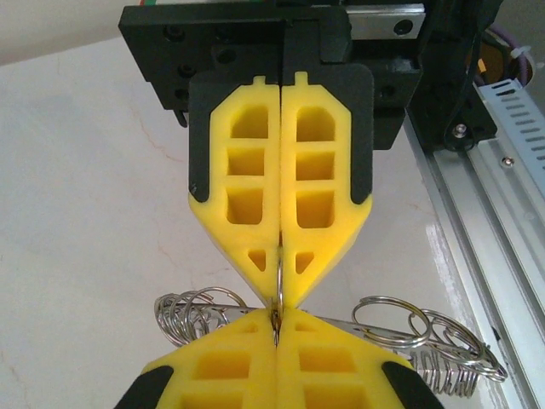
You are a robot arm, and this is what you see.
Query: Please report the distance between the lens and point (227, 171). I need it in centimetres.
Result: 9.5 cm
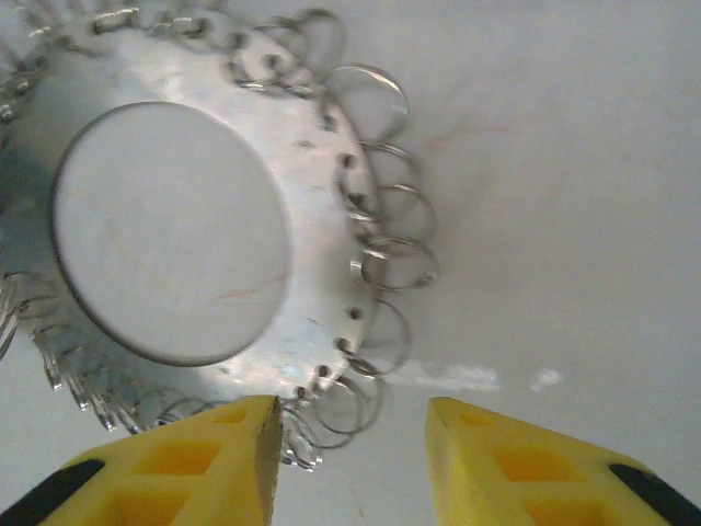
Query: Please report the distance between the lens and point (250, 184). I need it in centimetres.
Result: 13.0 cm
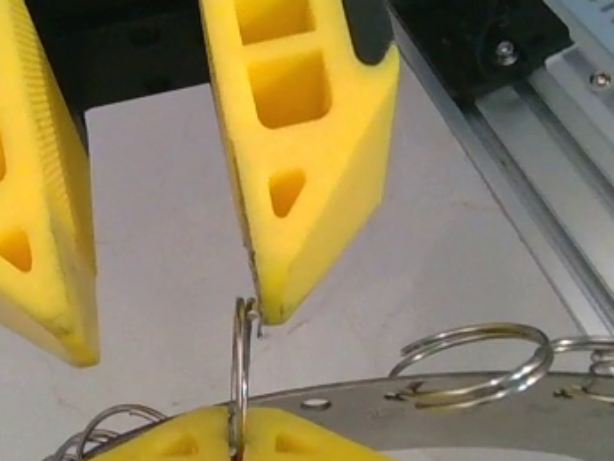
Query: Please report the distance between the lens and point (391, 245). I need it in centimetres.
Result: 36.9 cm
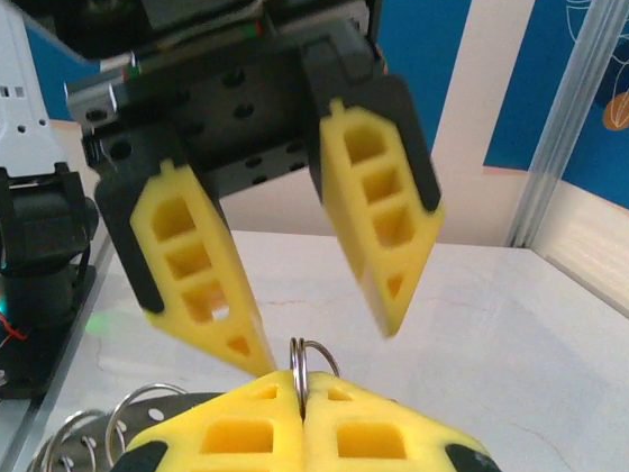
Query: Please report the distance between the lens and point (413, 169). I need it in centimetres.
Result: 12.0 cm
